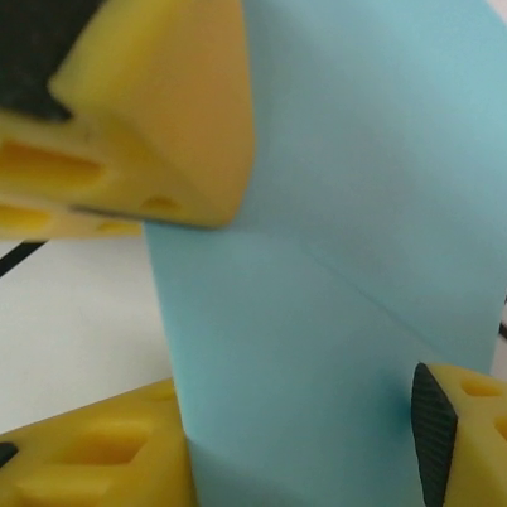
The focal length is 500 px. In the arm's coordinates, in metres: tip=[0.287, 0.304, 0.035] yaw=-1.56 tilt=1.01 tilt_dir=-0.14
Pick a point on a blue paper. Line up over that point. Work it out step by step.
Blue paper: pixel (361, 264)
Where the gripper would land: (323, 393)
Gap right in the image ≈ 0.011 m
Gap up in the image ≈ 0.030 m
Image right, in the arm's axes = (cos(yaw), sin(yaw)) = (cos(-1.56), sin(-1.56)) = (0.011, -1.000)
Image up, in the arm's axes = (-sin(yaw), cos(yaw)) = (1.000, 0.011)
Move = gap right · image right + gap up · image up = 0.011 · (0.011, -1.000) + 0.030 · (1.000, 0.011) = (0.030, -0.011) m
Target = tip + move = (0.287, 0.304) + (0.030, -0.011) = (0.317, 0.293) m
Distance to move = √(0.030² + (-0.011)²) = 0.032 m
Lined up to begin with (within 0.02 m)? 0.032 ≥ 0.02, so no
